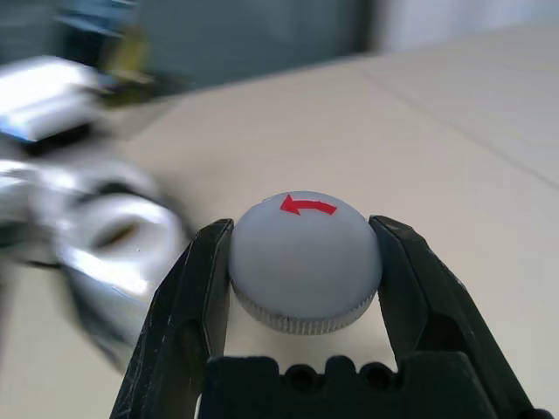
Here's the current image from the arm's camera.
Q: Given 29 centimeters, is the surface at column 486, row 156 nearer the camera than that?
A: No
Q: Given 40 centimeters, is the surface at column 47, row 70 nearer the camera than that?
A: Yes
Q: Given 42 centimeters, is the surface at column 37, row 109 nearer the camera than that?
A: Yes
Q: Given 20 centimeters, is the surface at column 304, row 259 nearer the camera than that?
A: Yes
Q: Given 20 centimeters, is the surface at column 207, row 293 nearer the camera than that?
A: Yes
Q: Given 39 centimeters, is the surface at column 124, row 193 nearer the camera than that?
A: Yes
